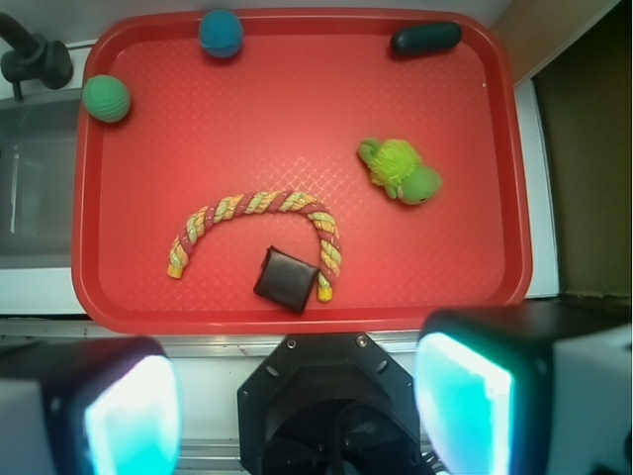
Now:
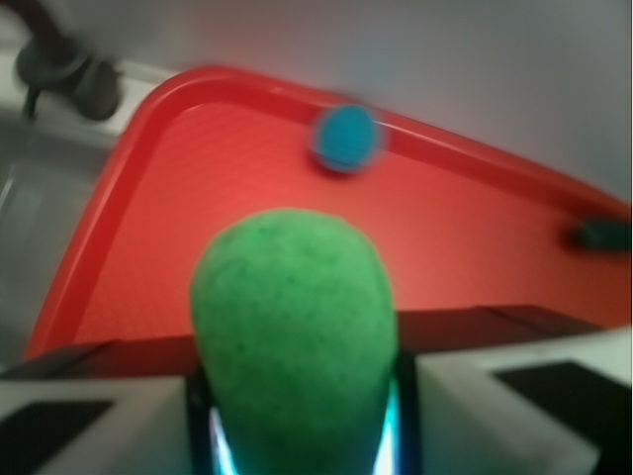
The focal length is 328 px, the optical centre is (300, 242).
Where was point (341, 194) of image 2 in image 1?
[232, 73]
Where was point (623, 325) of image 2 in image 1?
[457, 95]
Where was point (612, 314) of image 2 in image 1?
[445, 90]
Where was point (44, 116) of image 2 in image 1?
[27, 96]
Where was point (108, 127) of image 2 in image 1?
[71, 86]
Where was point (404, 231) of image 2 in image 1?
[279, 82]
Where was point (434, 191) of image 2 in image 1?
[293, 50]
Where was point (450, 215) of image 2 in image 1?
[308, 62]
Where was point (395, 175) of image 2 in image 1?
[263, 49]
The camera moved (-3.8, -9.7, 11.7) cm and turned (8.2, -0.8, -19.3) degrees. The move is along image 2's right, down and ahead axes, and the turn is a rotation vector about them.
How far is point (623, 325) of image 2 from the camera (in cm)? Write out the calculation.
In image 1: (457, 95)
Lens distortion: too large to triangulate
Depth: about 20.3 cm
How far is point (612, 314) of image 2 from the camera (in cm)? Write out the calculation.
In image 1: (445, 90)
Lens distortion: too large to triangulate
Depth: about 20.4 cm
